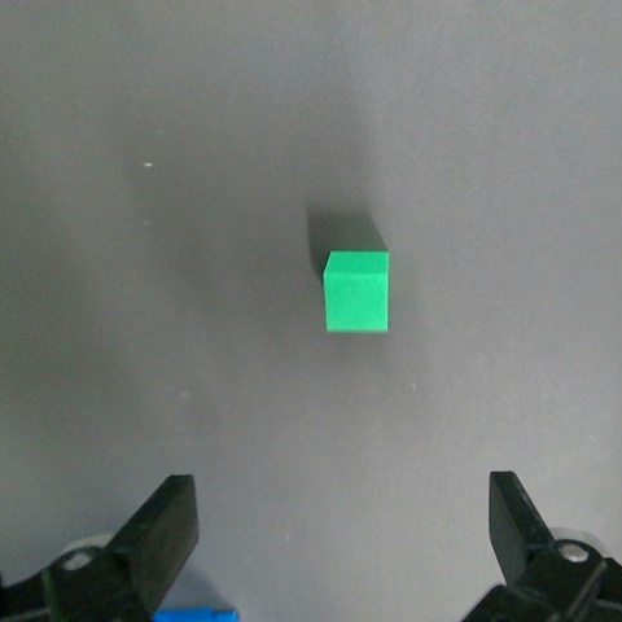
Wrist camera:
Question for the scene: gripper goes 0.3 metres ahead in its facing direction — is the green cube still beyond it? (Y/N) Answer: N
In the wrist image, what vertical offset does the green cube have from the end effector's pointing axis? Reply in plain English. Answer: You need 0.073 metres up.
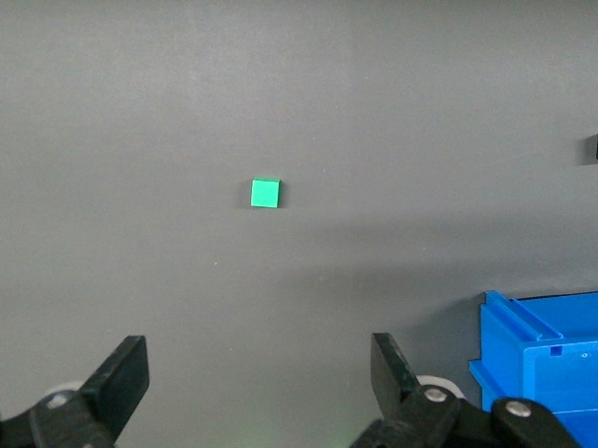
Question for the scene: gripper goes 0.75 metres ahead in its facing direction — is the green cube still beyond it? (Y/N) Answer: N
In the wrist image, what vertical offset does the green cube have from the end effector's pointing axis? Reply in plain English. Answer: You need 0.063 metres up.
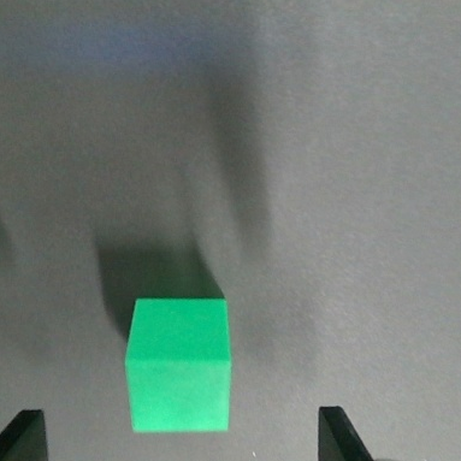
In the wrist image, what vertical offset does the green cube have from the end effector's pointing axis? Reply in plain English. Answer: You need 0.033 metres up.
